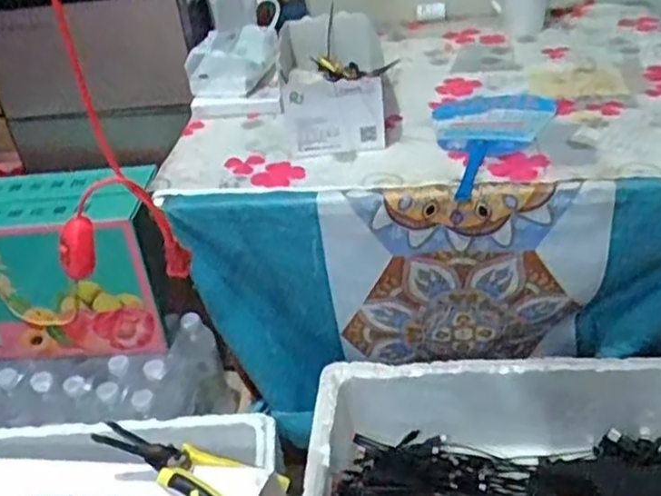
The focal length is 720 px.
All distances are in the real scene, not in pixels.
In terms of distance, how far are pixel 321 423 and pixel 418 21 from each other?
2.294 feet

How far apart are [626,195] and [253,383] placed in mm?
520

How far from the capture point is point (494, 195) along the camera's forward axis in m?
0.778

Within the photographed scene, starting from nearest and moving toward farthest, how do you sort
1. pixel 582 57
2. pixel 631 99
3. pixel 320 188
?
pixel 320 188 < pixel 631 99 < pixel 582 57

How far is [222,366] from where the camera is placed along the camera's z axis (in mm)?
1190

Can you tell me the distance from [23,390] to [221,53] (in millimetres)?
580

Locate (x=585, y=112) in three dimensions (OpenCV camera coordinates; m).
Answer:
(0.304, -0.162, 0.872)

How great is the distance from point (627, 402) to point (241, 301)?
19.36 inches

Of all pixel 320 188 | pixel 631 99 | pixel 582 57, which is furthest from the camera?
pixel 582 57

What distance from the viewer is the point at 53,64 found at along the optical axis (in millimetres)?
1001

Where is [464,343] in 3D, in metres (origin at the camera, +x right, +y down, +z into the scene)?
(0.172, 0.124, 0.936)

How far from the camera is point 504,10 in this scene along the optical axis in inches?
42.64

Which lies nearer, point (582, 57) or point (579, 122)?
point (579, 122)

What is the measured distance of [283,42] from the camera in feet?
3.281

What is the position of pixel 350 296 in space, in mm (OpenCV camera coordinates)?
(24, 60, 887)

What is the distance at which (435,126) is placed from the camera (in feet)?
2.912

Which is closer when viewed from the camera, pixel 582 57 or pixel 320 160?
pixel 320 160

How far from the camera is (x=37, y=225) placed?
37.06 inches

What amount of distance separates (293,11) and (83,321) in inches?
22.29

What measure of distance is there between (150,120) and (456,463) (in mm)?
605

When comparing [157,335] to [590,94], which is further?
[157,335]

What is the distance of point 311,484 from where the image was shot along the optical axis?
0.786 meters

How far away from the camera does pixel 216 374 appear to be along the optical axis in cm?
117.7
